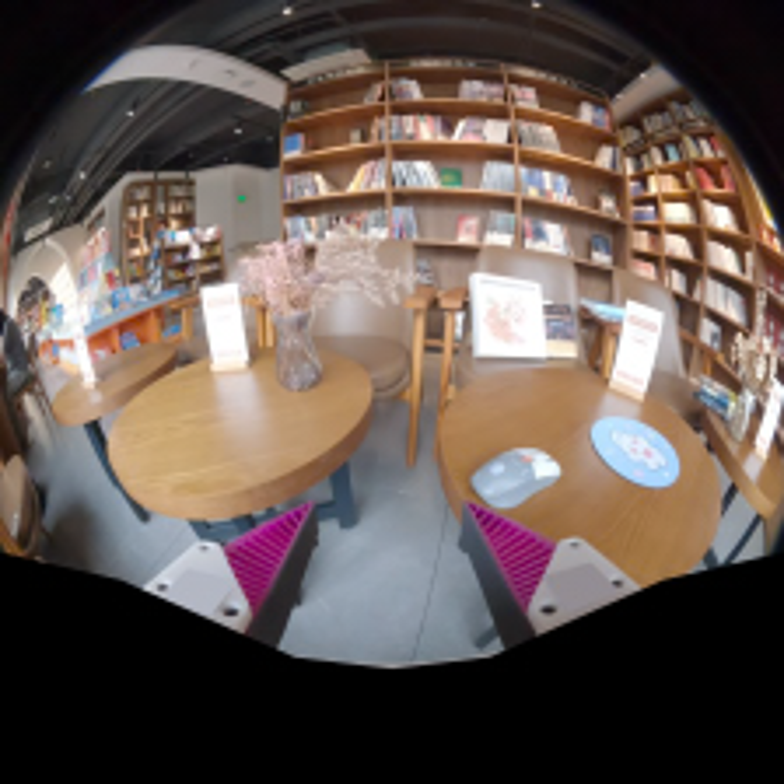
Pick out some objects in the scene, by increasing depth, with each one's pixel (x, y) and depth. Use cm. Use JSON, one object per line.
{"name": "computer mouse", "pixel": [512, 477], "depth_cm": 32.3}
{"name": "round blue mouse pad", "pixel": [635, 449], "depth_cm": 38.9}
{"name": "dried pink flower bouquet", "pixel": [281, 274], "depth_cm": 45.2}
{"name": "white sign card", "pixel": [638, 344], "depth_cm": 52.3}
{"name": "glass vase", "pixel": [299, 369], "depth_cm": 56.8}
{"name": "white sign card", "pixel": [222, 306], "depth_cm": 61.5}
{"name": "white sign card", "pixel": [505, 313], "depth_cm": 99.6}
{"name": "dark book", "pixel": [558, 320], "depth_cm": 104.0}
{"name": "beige chair", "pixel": [558, 281], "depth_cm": 106.8}
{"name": "beige chair", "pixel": [386, 341], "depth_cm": 117.9}

